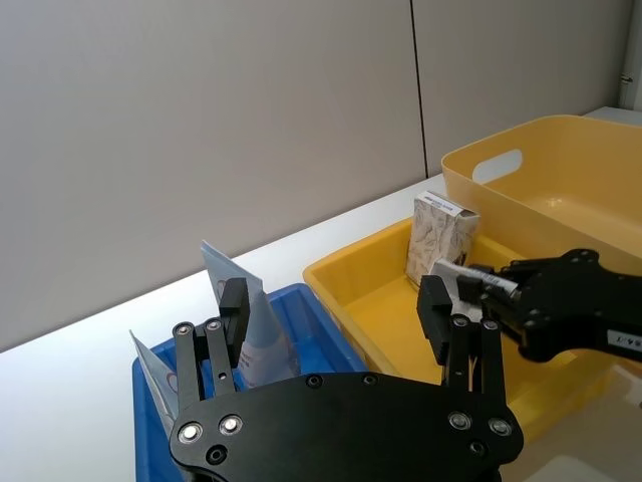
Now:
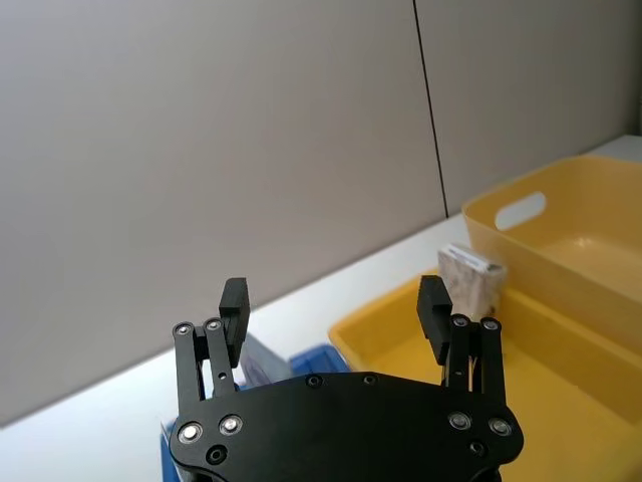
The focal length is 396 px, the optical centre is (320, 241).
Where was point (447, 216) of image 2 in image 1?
[427, 175]
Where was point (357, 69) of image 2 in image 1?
[345, 13]
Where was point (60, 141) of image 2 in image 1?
[29, 63]
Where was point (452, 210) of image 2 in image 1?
[433, 169]
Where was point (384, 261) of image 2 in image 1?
[363, 215]
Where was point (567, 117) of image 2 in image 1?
[551, 83]
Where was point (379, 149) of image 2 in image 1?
[363, 100]
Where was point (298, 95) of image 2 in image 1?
[283, 36]
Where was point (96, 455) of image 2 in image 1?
[68, 386]
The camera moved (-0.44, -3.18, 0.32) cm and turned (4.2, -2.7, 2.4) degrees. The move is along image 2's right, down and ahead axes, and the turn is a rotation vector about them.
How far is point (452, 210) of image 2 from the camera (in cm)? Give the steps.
In image 1: (433, 169)
Lens distortion: small
Corrected for the turn = (433, 169) rotated by (-4.2, 2.7, -2.4) degrees = (450, 193)
Shift in y = 193 - 210 = -17 px
Pixels from centre = 193 - 241 = -48 px
Depth = (focal length * move down - pixels from centre * move ahead) / shift = (396 * (-3.18) - (-48) * 0.32) / (-17) = (-1259.28 - (-15.36)) / (-17) = -1243.92 / (-17) = 73.2 cm
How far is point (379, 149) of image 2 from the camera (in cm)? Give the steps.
In image 1: (363, 100)
Lens distortion: small
Corrected for the turn = (363, 100) rotated by (-4.2, 2.7, -2.4) degrees = (376, 129)
Shift in y = 129 - 149 = -20 px
Pixels from centre = 129 - 241 = -112 px
Depth = (focal length * move down - pixels from centre * move ahead) / shift = (396 * (-3.18) - (-112) * 0.32) / (-20) = (-1259.28 - (-35.84)) / (-20) = -1223.44 / (-20) = 61.2 cm
